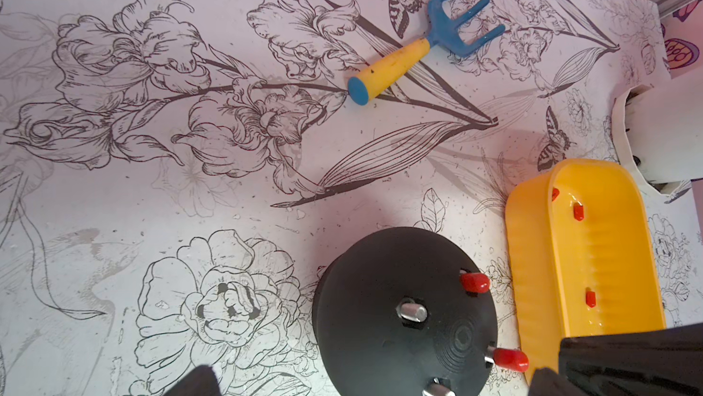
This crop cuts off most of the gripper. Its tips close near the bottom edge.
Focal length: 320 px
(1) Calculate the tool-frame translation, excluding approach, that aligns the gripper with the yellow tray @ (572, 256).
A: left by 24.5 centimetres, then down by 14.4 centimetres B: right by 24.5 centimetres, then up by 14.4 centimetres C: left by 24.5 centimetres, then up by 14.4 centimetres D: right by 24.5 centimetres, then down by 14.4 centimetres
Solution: D: right by 24.5 centimetres, then down by 14.4 centimetres
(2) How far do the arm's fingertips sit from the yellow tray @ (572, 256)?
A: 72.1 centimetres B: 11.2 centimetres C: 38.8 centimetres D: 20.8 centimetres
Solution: C: 38.8 centimetres
